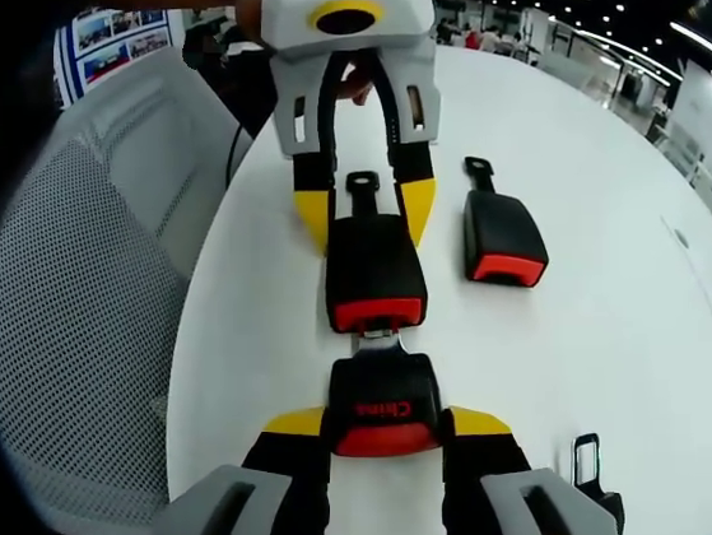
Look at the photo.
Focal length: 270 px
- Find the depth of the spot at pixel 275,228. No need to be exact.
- Somewhere near 8 inches.
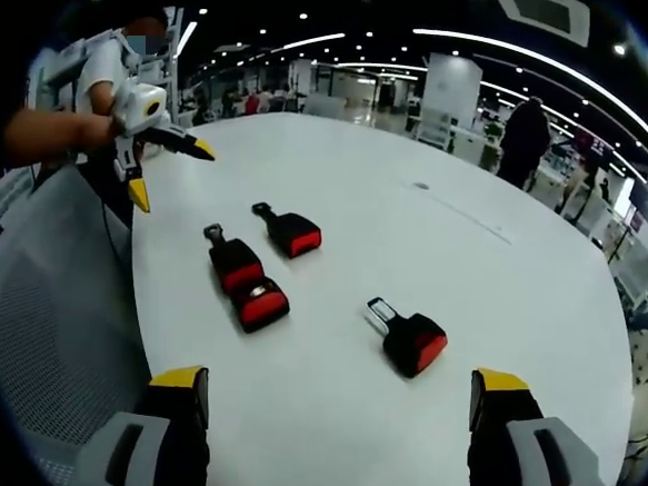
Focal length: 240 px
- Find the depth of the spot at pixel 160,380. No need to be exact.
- Somewhere near 3 inches.
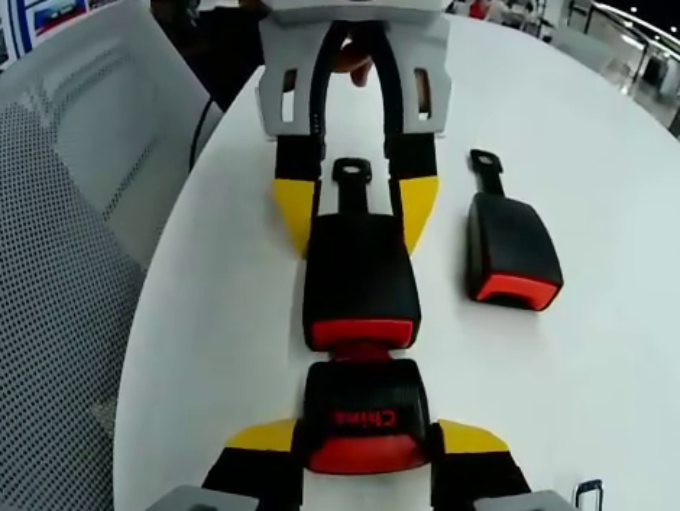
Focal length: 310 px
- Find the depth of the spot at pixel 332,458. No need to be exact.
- Somewhere near 4 inches.
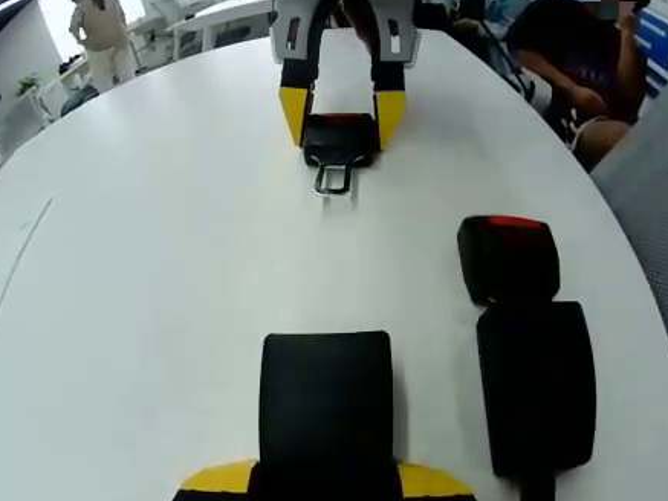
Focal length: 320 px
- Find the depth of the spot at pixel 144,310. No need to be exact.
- Somewhere near 7 inches.
